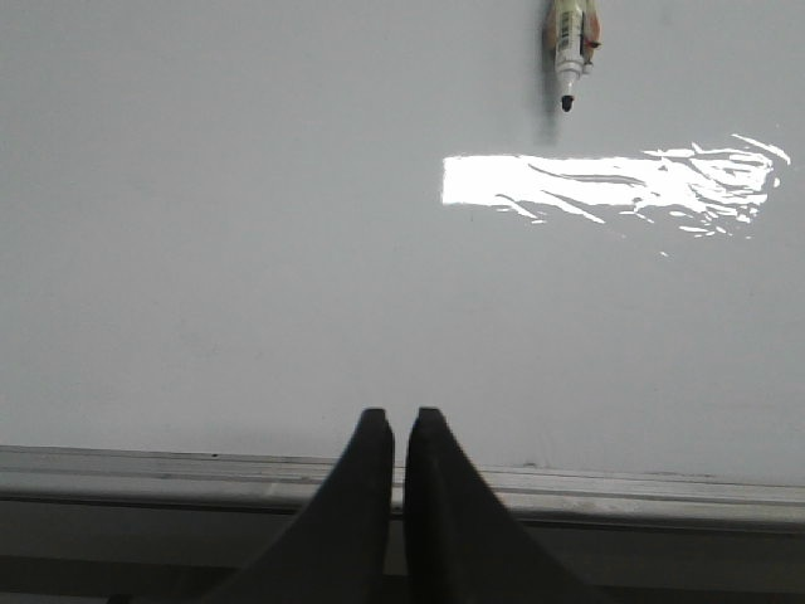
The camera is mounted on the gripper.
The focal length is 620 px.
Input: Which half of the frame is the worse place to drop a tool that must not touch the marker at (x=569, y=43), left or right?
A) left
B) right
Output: B)
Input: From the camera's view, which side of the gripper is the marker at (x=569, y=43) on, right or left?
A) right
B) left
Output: A)
